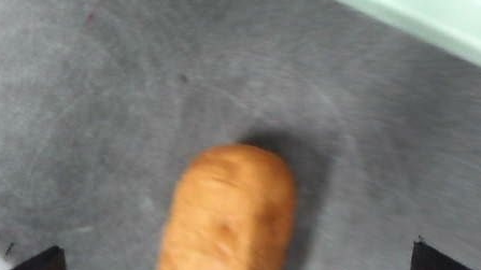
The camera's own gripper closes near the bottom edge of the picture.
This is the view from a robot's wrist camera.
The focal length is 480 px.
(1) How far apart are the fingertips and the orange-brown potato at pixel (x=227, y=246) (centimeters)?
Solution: 6.9 cm
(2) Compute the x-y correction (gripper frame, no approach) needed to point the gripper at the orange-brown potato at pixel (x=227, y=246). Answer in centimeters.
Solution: left: 0.5 cm and down: 3.5 cm
